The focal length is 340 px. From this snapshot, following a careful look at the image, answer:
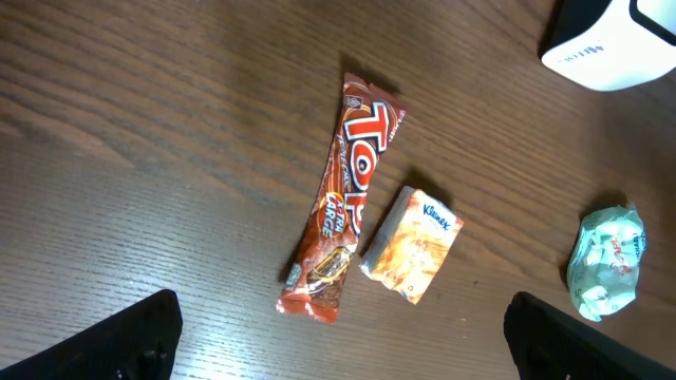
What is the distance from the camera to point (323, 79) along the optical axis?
0.245 m

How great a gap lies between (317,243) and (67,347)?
181 mm

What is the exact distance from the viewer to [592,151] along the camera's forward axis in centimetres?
32.8

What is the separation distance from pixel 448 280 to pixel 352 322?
0.093 m

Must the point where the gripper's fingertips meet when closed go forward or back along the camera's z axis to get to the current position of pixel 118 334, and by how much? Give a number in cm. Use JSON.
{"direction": "back", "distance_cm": 2.2}

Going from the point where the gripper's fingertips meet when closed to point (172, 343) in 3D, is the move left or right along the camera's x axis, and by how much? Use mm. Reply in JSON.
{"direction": "left", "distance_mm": 47}

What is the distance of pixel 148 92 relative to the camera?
0.704 ft

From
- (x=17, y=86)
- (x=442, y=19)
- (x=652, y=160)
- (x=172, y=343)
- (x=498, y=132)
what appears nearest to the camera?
(x=172, y=343)

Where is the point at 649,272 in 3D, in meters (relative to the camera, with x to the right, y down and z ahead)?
(0.343, 0.091, 0.377)

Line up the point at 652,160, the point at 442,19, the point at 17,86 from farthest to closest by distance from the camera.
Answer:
1. the point at 652,160
2. the point at 442,19
3. the point at 17,86

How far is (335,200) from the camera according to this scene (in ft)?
0.797

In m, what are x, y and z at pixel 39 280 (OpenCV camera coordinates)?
(-0.188, 0.056, 0.212)

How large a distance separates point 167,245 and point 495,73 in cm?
28.7

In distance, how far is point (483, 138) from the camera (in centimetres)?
29.1

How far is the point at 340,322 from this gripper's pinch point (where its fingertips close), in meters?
0.195

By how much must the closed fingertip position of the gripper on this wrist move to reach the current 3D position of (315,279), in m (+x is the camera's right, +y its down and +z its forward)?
(-0.017, 0.028, 0.146)

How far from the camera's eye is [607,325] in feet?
1.214

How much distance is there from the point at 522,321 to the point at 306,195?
0.183m

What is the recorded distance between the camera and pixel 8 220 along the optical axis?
203mm

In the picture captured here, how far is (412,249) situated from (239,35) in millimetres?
188

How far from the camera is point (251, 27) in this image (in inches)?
8.92

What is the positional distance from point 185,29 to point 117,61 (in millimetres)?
45

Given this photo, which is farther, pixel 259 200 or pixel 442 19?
pixel 442 19

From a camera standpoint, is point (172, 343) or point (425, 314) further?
point (425, 314)

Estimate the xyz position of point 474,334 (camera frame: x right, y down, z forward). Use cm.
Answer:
(12.5, 13.4, 31.8)

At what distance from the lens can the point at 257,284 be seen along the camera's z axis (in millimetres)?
252

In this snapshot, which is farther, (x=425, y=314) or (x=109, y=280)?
(x=425, y=314)
